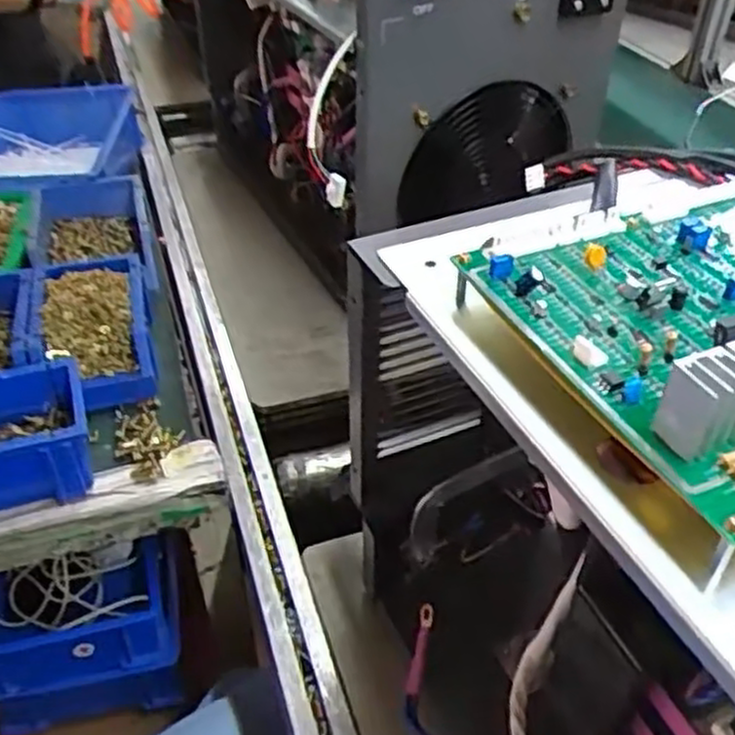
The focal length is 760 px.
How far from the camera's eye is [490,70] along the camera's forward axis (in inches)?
27.53

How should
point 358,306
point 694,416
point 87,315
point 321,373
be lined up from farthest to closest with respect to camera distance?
1. point 321,373
2. point 87,315
3. point 358,306
4. point 694,416

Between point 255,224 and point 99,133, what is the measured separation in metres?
0.30

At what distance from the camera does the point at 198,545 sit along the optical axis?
2.147ft

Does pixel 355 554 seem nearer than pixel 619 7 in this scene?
Yes

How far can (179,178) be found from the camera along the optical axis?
3.707 feet

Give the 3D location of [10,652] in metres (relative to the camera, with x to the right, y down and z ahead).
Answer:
(-0.329, 0.263, 0.703)

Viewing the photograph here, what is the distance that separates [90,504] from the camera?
60.6 cm

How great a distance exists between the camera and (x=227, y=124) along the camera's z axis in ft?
3.78

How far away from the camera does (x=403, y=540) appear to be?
1.789 feet

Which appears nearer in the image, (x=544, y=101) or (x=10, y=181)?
(x=544, y=101)

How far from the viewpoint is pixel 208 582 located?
0.70m

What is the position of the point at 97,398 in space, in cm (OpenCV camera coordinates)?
(-24.0, 2.7, 68.1)

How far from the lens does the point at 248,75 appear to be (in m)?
1.07

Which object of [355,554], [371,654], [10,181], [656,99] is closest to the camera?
[371,654]

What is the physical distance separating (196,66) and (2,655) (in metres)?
1.15

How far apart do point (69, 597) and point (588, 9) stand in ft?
2.56

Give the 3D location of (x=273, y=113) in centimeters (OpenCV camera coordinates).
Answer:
(-11.9, -32.1, 96.6)

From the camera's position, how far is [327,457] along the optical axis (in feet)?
2.31

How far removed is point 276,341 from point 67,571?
33.3 centimetres

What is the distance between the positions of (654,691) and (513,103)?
1.845 feet

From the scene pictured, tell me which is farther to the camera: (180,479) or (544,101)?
(544,101)

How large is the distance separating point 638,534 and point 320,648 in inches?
13.41
